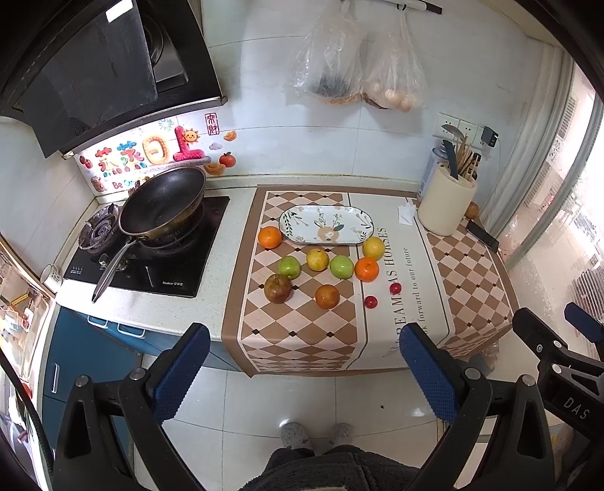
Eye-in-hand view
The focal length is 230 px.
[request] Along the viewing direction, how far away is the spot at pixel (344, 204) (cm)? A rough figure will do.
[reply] ~76 centimetres
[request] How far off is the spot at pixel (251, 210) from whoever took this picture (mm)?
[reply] ~738 millimetres
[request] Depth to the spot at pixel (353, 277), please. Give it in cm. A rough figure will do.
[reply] ~58 centimetres
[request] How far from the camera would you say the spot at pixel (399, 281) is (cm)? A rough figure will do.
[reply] ~57 centimetres
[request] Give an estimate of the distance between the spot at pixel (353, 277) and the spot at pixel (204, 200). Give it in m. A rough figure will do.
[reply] ~0.58 metres
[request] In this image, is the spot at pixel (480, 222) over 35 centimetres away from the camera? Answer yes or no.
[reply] yes
